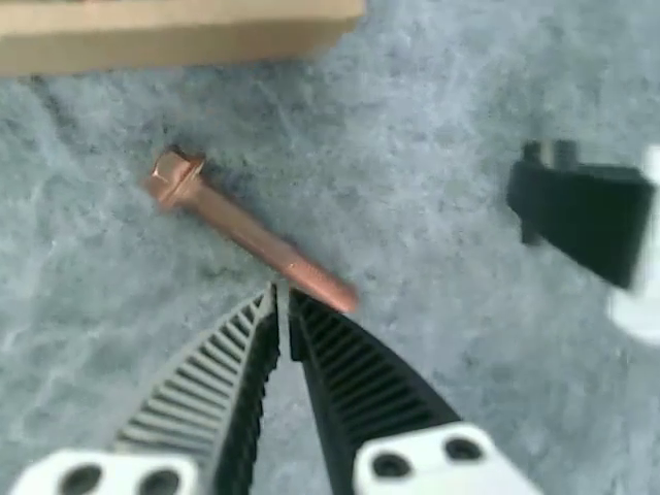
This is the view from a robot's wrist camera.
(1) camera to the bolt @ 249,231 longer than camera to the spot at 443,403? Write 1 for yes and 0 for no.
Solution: 1
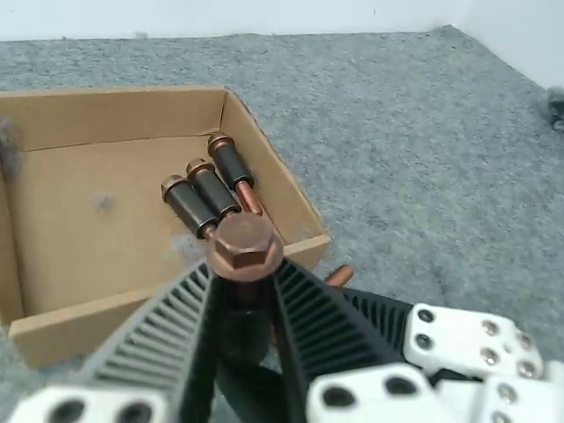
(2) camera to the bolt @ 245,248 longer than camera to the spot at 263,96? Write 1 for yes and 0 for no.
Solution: 0
